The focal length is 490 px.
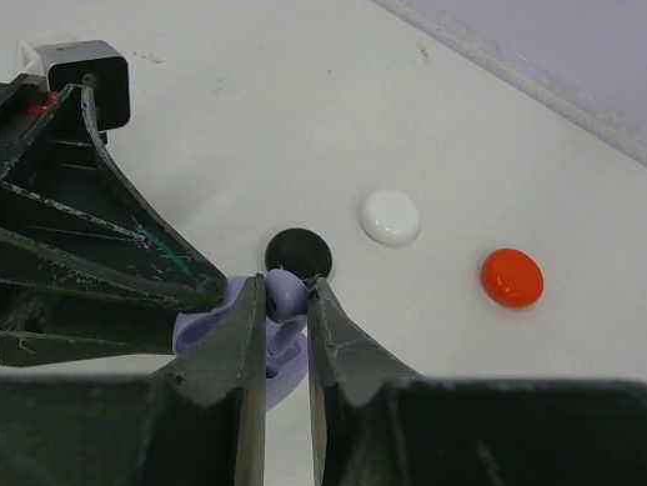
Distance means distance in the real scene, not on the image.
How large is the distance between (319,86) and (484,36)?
20.8cm

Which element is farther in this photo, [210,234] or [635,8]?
[635,8]

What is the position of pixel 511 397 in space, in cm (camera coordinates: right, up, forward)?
(1.3, -1.1, 3.4)

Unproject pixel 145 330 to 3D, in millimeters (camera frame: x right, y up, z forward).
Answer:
(-61, -30, 163)

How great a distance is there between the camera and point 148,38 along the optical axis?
0.45 meters

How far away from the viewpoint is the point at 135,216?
172 mm

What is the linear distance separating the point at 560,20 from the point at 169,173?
40.9cm

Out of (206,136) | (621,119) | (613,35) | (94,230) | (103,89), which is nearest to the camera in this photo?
(94,230)

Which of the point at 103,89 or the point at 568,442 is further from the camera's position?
the point at 103,89

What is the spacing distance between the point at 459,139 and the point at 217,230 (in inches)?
10.27

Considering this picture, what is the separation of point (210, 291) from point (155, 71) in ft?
1.12

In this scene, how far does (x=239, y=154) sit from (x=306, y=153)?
0.194 ft

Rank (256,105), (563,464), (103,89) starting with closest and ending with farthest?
(563,464) → (103,89) → (256,105)

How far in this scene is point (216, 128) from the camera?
412 millimetres

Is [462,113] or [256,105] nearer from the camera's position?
[256,105]

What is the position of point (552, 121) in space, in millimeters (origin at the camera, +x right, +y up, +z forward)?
(247, 131, 535)

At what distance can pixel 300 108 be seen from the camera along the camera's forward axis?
0.45 meters

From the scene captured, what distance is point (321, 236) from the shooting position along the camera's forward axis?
0.38 metres

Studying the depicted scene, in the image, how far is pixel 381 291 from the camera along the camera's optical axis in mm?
371

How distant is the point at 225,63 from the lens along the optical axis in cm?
45.7

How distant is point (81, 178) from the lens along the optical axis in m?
0.18

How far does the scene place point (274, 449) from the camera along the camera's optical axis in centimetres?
29.4
